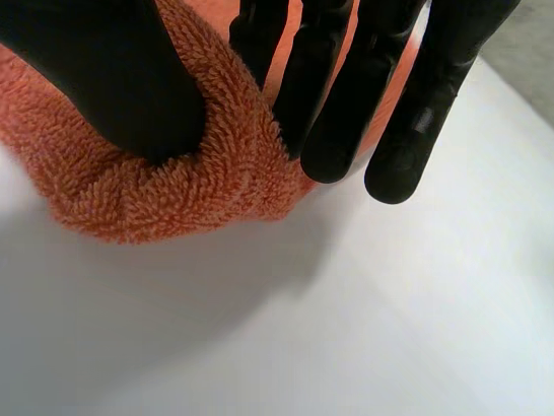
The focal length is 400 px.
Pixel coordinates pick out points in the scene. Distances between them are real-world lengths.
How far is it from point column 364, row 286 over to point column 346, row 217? 3.4 centimeters
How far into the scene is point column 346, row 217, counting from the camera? 19.4 centimeters
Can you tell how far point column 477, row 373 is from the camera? 18.5 centimeters
